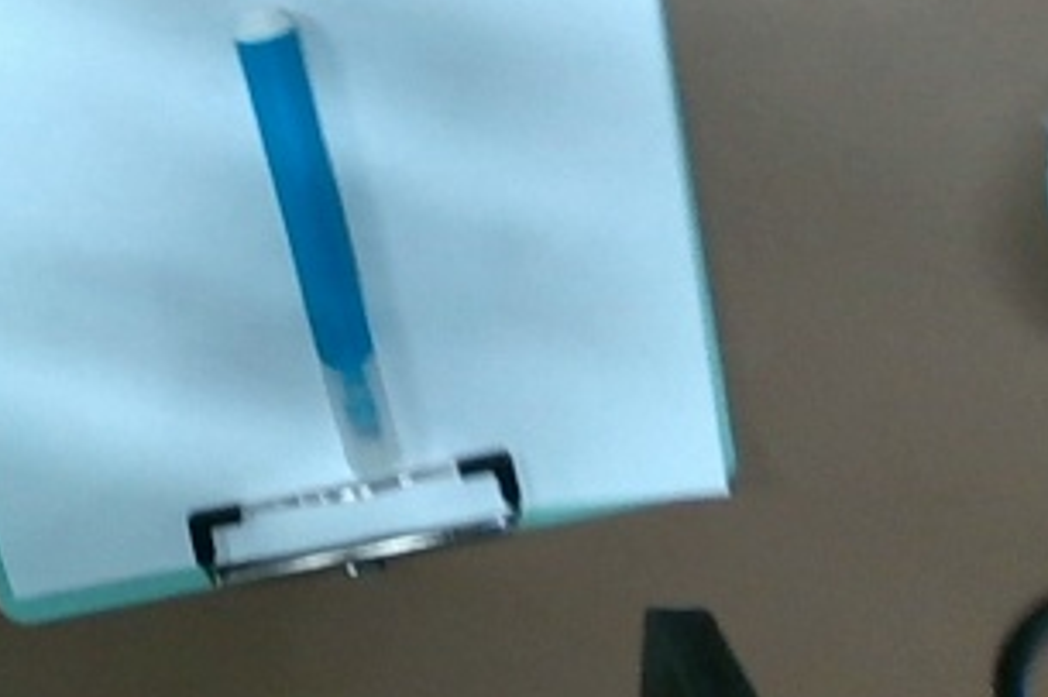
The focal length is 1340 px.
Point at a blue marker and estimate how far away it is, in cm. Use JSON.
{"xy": [269, 49], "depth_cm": 34.1}
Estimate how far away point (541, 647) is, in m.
0.401
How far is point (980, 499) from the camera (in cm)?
38.8
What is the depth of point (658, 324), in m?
0.371
